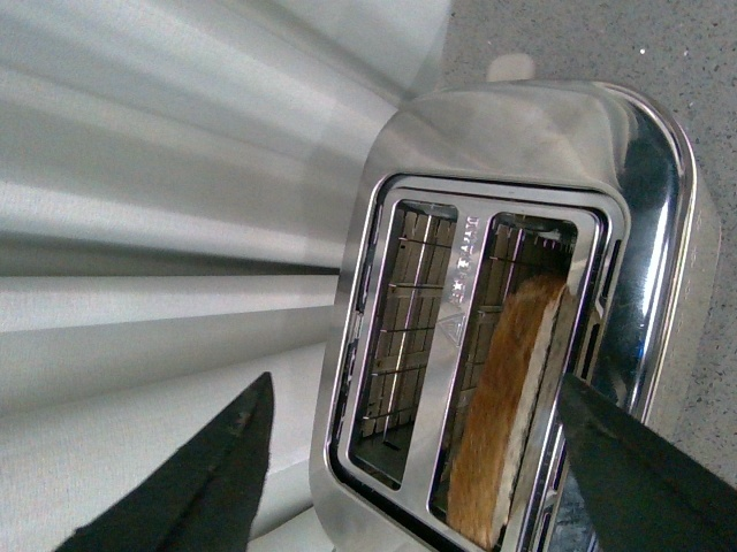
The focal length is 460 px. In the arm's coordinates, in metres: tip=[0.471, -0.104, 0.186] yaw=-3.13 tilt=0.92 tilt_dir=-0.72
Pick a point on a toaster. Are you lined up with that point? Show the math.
Toaster: at (498, 184)
Spot straight below the gripper: (569, 352)
Error right in the image ≈ -0.028 m
Error up in the image ≈ 0.066 m
Image right, in the arm's axes = (cos(yaw), sin(yaw)) = (cos(-3.13), sin(-3.13)) = (-1.000, -0.012)
Image up, in the arm's axes = (-sin(yaw), cos(yaw)) = (0.012, -1.000)
Move = error right × image right + error up × image up = -0.028 × (-1.000, -0.012) + 0.066 × (0.012, -1.000) = (0.029, -0.066) m
New position = tip + move = (0.471, -0.104) + (0.029, -0.066) = (0.500, -0.170) m
Distance to move = √(0.029² + (-0.066)²) = 0.072 m
Lined up (within 0.02 m)? 0.072 ≥ 0.02, so no
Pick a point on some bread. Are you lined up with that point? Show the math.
Bread: at (487, 460)
Spot straight below the gripper: (569, 352)
Error right in the image ≈ -0.034 m
Error up in the image ≈ -0.048 m
Image right, in the arm's axes = (cos(yaw), sin(yaw)) = (cos(-3.13), sin(-3.13)) = (-1.000, -0.012)
Image up, in the arm's axes = (-sin(yaw), cos(yaw)) = (0.012, -1.000)
Move = error right × image right + error up × image up = -0.034 × (-1.000, -0.012) + (-0.048) × (0.012, -1.000) = (0.033, 0.048) m
New position = tip + move = (0.471, -0.104) + (0.033, 0.048) = (0.504, -0.056) m
Distance to move = √(0.033² + 0.048²) = 0.058 m
Lined up (within 0.02 m)? 0.058 ≥ 0.02, so no
